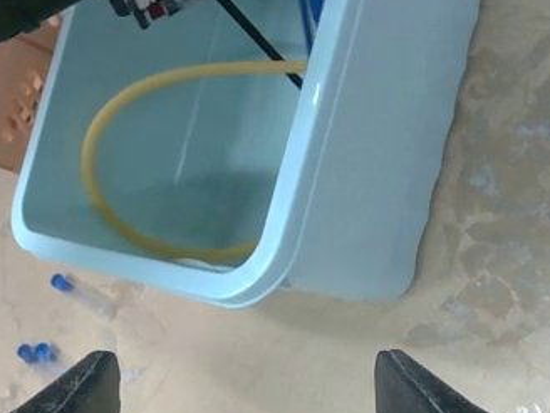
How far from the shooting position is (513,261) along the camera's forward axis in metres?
0.376

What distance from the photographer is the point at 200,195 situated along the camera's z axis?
522 millimetres

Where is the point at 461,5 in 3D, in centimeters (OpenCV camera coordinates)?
(10.2, -10.8, 41.5)

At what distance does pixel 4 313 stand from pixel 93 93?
12.43 inches

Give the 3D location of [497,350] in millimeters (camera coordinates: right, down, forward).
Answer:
(113, 73, 367)

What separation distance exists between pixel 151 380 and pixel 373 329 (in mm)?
190

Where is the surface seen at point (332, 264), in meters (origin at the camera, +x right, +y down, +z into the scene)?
(0.027, 0.028, 0.351)

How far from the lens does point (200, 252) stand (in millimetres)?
507

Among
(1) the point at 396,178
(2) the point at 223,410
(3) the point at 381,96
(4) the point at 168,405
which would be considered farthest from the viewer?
(4) the point at 168,405

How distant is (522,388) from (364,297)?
0.301ft

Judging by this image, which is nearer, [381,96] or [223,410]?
[381,96]

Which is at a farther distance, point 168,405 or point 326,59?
point 168,405

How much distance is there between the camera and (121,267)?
346mm

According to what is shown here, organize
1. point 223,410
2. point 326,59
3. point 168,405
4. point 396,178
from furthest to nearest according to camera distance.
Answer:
point 168,405, point 223,410, point 396,178, point 326,59

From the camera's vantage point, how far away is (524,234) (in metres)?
0.376

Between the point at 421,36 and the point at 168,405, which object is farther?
the point at 168,405

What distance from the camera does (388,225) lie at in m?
0.387

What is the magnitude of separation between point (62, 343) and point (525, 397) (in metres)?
0.397

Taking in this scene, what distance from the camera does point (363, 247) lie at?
1.214 ft

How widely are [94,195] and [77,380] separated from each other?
1.181 ft

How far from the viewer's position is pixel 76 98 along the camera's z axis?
45.3cm

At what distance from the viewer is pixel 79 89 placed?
0.453 metres

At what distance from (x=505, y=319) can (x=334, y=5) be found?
0.177 m
